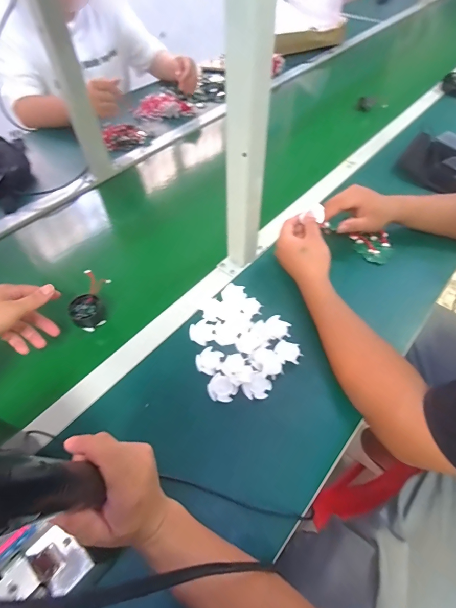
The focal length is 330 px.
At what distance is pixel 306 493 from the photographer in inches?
15.93

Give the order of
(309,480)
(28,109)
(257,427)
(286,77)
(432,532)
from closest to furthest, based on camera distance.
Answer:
1. (309,480)
2. (257,427)
3. (432,532)
4. (28,109)
5. (286,77)

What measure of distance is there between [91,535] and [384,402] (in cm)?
33.3

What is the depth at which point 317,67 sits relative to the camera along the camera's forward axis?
47.31 inches

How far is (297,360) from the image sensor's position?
19.53 inches

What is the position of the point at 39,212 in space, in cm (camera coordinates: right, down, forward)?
(-40.5, -19.7, 71.1)

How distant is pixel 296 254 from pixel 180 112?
68.2 cm

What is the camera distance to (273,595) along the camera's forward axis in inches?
12.24

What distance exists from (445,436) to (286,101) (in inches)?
49.53

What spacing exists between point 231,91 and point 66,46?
0.39m

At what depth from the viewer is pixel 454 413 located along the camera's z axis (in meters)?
0.34

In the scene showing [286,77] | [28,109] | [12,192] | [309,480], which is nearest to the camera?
[309,480]

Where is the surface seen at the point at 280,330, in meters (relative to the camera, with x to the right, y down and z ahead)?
(0.083, 0.042, 0.521)

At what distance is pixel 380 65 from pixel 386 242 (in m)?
1.39

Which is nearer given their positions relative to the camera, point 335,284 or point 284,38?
point 335,284

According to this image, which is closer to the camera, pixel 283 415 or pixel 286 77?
pixel 283 415

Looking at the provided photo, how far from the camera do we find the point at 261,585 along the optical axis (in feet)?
1.03

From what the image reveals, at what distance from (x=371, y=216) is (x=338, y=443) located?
39.1 cm

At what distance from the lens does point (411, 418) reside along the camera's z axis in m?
0.37

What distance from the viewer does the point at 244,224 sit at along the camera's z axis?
1.777 ft

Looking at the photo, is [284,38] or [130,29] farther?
[284,38]

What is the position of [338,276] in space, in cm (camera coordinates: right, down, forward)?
(20.8, -5.3, 62.6)

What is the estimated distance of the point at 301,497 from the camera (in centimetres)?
40.3
